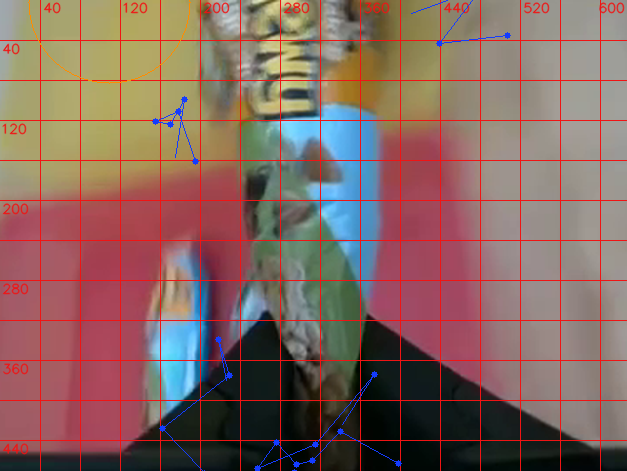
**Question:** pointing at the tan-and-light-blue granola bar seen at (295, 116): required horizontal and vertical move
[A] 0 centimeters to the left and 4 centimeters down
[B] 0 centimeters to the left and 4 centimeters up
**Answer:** [B] 0 centimeters to the left and 4 centimeters up

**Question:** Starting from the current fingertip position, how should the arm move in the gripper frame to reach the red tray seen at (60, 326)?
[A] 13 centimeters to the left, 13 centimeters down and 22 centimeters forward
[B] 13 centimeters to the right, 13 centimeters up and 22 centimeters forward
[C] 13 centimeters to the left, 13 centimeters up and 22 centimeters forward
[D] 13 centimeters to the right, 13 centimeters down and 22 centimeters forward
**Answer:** [A] 13 centimeters to the left, 13 centimeters down and 22 centimeters forward

